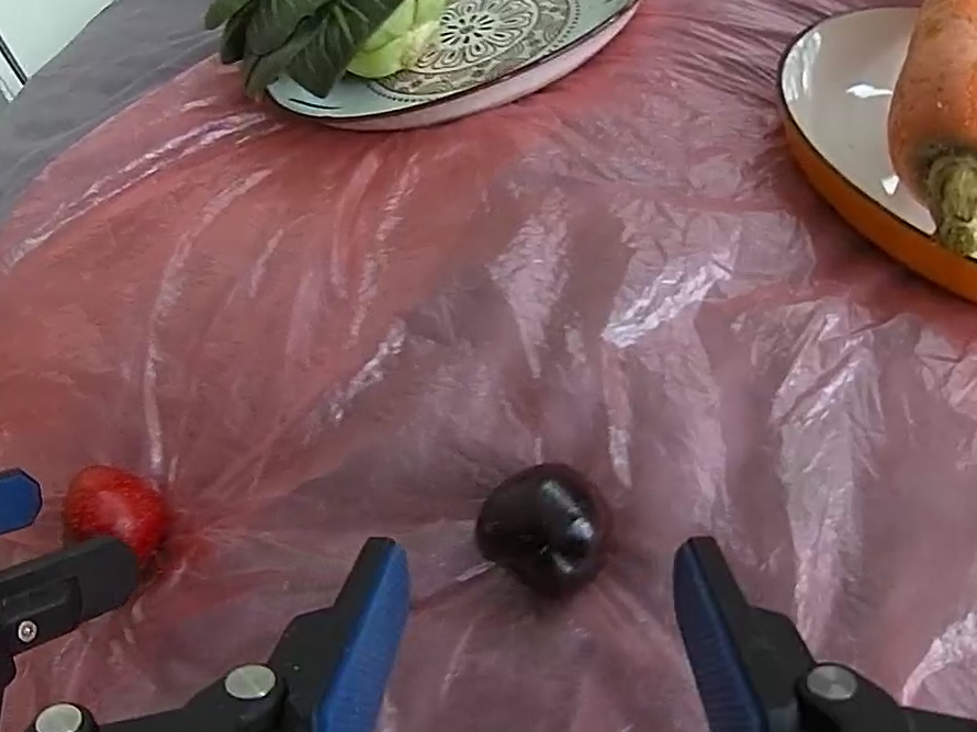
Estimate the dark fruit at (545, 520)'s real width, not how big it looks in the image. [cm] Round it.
3 centimetres
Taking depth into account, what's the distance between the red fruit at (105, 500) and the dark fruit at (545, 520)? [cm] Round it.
12 centimetres
